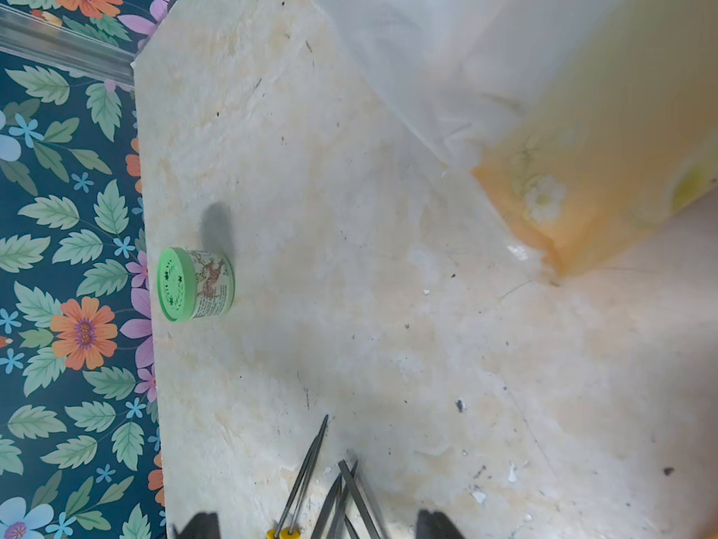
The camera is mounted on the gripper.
- left/right distance from the fingertips to the green lid seen at 176,287
1: left by 12.6 centimetres 2: right by 12.6 centimetres
- 1
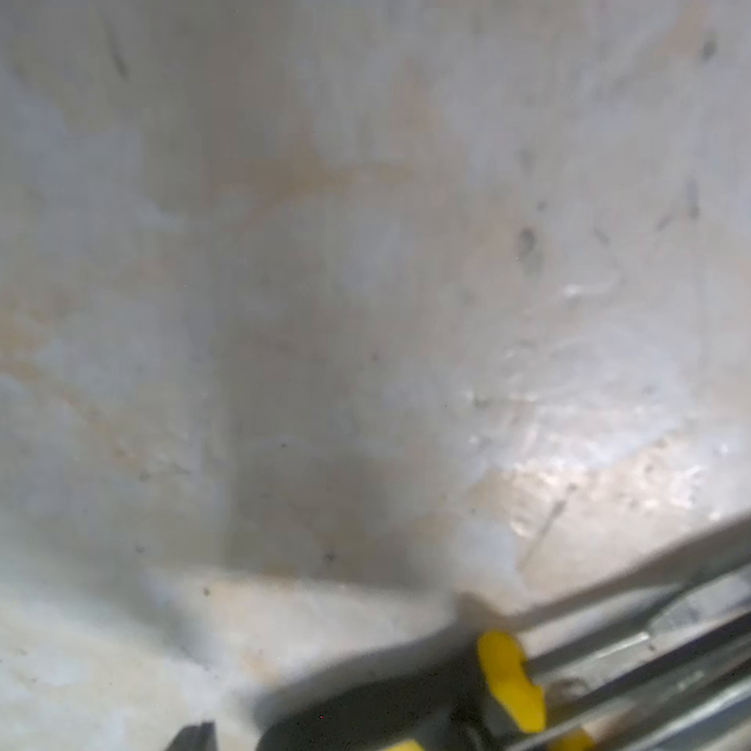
- left/right distance from the fingertips to the black-and-yellow file handle seen at 360,742
(in cm)
- right by 0.3 centimetres
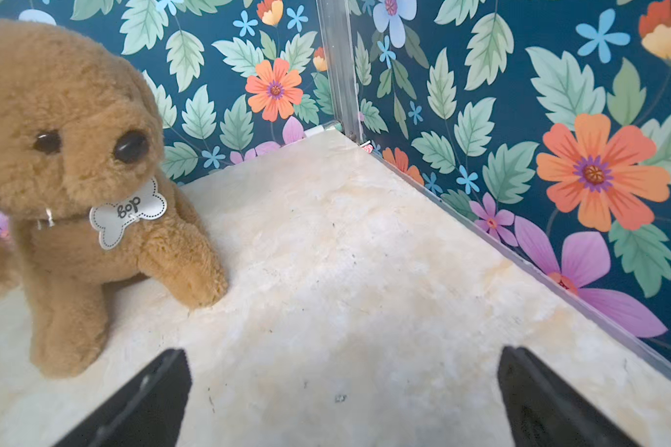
- left/right distance from the fingertips to the teddy bear seen at 32,117
1: right by 16.9 centimetres 2: left by 16.9 centimetres
- 2
